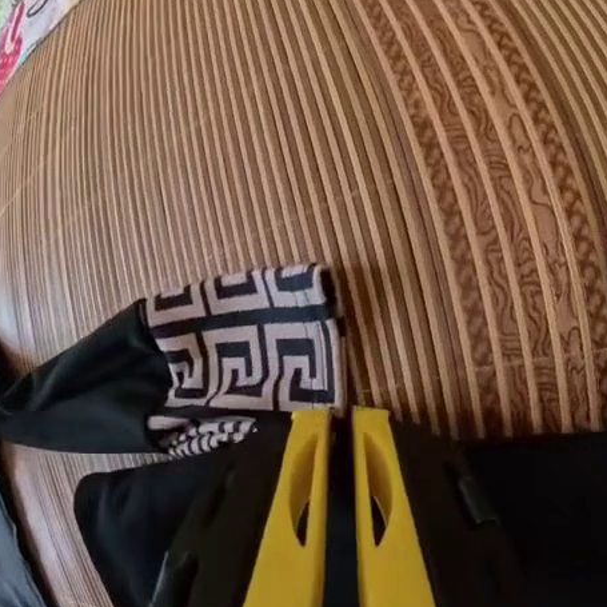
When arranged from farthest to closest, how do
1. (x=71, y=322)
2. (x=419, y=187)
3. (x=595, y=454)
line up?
(x=71, y=322), (x=419, y=187), (x=595, y=454)

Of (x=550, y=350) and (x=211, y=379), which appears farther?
(x=211, y=379)

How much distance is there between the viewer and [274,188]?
13.5 centimetres

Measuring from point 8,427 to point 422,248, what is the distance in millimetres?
266

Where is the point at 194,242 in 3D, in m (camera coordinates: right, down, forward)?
(-0.044, -0.026, 0.150)

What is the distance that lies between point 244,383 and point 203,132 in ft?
0.348

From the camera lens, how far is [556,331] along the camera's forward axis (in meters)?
0.093

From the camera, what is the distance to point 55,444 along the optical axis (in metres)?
0.179

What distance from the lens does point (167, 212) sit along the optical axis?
0.157 metres

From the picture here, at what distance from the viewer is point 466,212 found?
0.351ft

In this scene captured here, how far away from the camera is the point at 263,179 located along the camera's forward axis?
13.8cm

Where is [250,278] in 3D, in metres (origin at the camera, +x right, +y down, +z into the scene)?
(-0.018, -0.009, 0.131)

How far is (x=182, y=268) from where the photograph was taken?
0.497ft

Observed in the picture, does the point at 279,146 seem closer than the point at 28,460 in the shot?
Yes

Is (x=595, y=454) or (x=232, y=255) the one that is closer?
(x=595, y=454)

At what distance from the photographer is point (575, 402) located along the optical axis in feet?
0.290

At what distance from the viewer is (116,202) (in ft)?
0.568

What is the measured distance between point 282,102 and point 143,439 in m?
0.147

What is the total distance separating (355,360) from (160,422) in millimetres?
83

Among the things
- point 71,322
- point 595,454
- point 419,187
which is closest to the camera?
point 595,454

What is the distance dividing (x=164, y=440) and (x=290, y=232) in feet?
0.318

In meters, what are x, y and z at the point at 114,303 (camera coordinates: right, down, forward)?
(-0.091, -0.004, 0.170)

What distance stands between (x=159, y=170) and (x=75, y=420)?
0.427 ft
